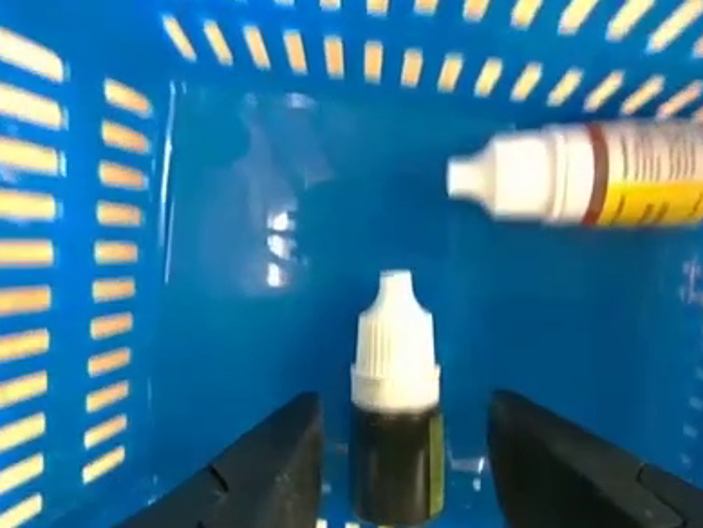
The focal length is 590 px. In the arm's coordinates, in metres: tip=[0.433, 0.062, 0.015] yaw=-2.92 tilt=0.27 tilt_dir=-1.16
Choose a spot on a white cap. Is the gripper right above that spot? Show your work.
White cap: at (396, 351)
Where the gripper would land: (418, 424)
Offset right in the image ≈ -0.005 m
Offset up in the image ≈ 0.014 m
Image right, in the arm's axes = (cos(yaw), sin(yaw)) = (cos(-2.92), sin(-2.92)) = (-0.976, -0.220)
Image up, in the arm's axes = (-sin(yaw), cos(yaw)) = (0.220, -0.976)
Move = offset right · image right + offset up · image up = -0.005 · (-0.976, -0.220) + 0.014 · (0.220, -0.976) = (0.008, -0.013) m
New position = tip + move = (0.433, 0.062) + (0.008, -0.013) = (0.441, 0.049) m
Length of the move = √(0.008² + (-0.013)²) = 0.015 m
Lined up (within 0.02 m)? 0.015 < 0.02, so yes
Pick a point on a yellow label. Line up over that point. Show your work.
Yellow label: at (602, 176)
Where the gripper would land: (418, 424)
Offset right in the image ≈ 0.032 m
Offset up in the image ≈ 0.045 m
Image right, in the arm's axes = (cos(yaw), sin(yaw)) = (cos(-2.92), sin(-2.92)) = (-0.976, -0.220)
Image up, in the arm's axes = (-sin(yaw), cos(yaw)) = (0.220, -0.976)
Move = offset right · image right + offset up · image up = 0.032 · (-0.976, -0.220) + 0.045 · (0.220, -0.976) = (-0.021, -0.051) m
New position = tip + move = (0.433, 0.062) + (-0.021, -0.051) = (0.412, 0.011) m
Length of the move = √((-0.021)² + (-0.051)²) = 0.055 m
Lined up before the move (within 0.02 m)? 0.055 ≥ 0.02, so no
